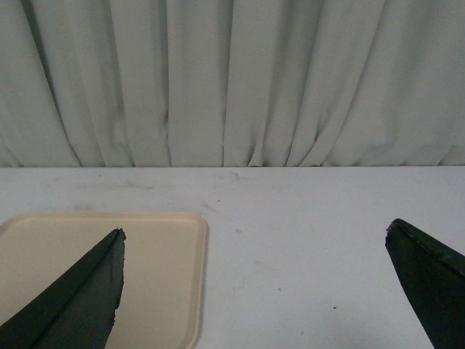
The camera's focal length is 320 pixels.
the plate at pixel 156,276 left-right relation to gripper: left
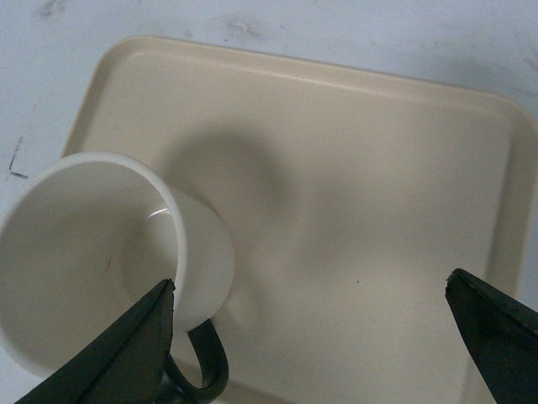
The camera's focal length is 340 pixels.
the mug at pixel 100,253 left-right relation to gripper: left
